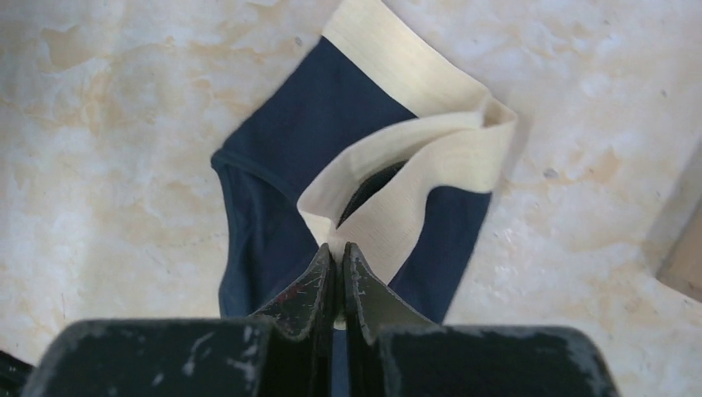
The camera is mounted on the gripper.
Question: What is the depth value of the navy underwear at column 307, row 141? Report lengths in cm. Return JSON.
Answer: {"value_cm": 22}

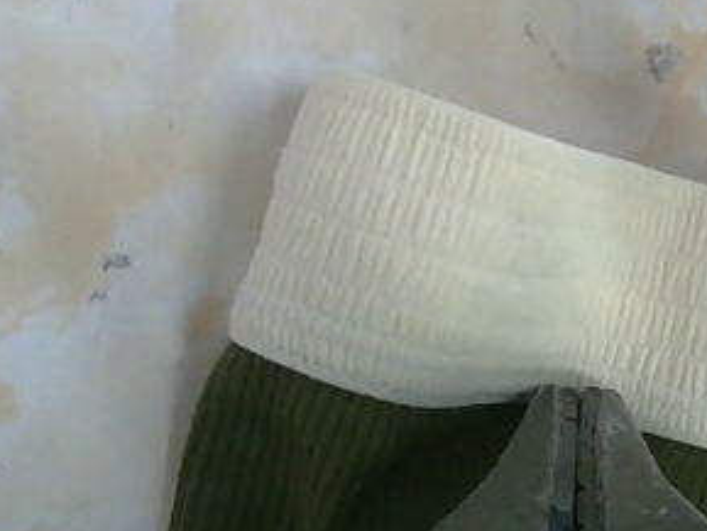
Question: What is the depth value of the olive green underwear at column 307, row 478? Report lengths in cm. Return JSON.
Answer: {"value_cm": 14}

